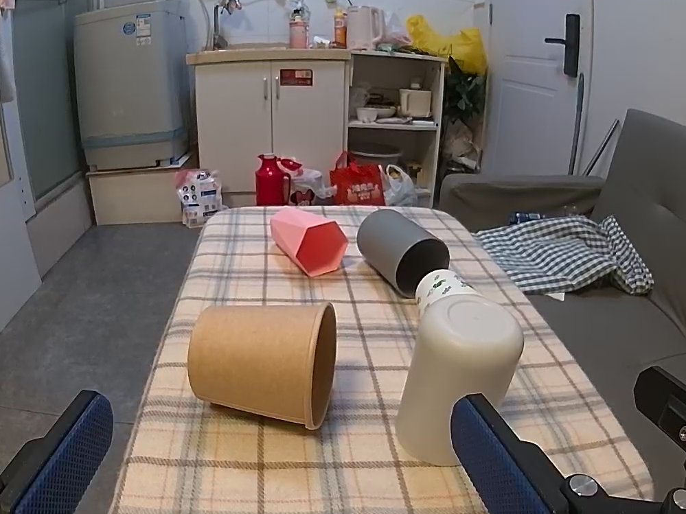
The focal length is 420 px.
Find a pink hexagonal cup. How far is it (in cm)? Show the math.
Pixel: (310, 240)
Edges: (289, 259), (327, 218)
Size in pixels = √((327 - 289)² + (259 - 218)²) = 56 px
True size ≈ 6.3 cm
Distance from the camera = focal length × true size / size in pixels = 420 × 6.3 / 56 = 47.2 cm
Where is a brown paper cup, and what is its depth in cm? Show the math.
Pixel: (262, 361)
Edges: (261, 306), (261, 416)
Size in pixels = 416 - 306 = 110 px
True size ≈ 7.5 cm
Distance from the camera = focal length × true size / size in pixels = 420 × 7.5 / 110 = 28.6 cm
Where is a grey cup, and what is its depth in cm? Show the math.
Pixel: (399, 254)
Edges: (376, 272), (421, 227)
Size in pixels = √((421 - 376)² + (272 - 227)²) = 64 px
True size ≈ 7.0 cm
Distance from the camera = focal length × true size / size in pixels = 420 × 7.0 / 64 = 45.9 cm
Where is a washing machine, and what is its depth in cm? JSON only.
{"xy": [132, 82], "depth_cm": 169.6}
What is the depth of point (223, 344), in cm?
27.6
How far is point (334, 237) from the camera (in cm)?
48.5
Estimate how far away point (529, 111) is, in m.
1.583
